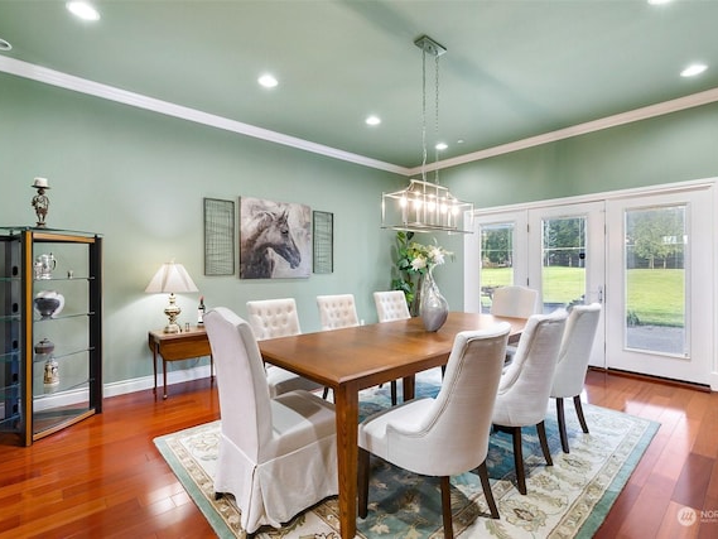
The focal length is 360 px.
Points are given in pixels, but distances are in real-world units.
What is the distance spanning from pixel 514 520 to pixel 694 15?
11.0ft

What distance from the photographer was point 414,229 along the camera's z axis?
2846 millimetres

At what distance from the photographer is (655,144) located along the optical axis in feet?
12.5

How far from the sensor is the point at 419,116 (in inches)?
159

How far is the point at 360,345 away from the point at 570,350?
1.38m

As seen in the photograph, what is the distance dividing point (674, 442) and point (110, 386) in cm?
474

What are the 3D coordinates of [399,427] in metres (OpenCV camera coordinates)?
(0.19, 0.72, 1.63)

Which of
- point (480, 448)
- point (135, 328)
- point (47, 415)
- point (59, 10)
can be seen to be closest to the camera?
point (480, 448)

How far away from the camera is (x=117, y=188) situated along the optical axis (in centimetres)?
352

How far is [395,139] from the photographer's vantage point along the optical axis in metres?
4.77

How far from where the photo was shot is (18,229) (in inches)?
105

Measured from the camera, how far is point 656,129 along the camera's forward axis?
3800 mm

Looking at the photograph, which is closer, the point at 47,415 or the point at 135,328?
the point at 47,415

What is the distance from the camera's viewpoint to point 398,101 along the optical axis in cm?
368

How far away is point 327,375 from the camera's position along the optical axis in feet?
5.45

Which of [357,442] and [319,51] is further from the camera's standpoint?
[319,51]

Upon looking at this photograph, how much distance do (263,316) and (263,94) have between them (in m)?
2.17

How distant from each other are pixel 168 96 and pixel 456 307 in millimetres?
4620

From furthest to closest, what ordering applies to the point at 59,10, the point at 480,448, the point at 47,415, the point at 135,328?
the point at 135,328 > the point at 47,415 > the point at 59,10 > the point at 480,448

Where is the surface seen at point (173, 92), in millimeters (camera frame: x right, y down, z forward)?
(-1783, -1702, 3502)

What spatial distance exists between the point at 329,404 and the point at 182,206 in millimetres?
2895

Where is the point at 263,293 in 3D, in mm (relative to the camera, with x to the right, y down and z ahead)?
(-1188, 298, 4494)

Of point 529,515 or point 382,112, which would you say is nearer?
point 529,515
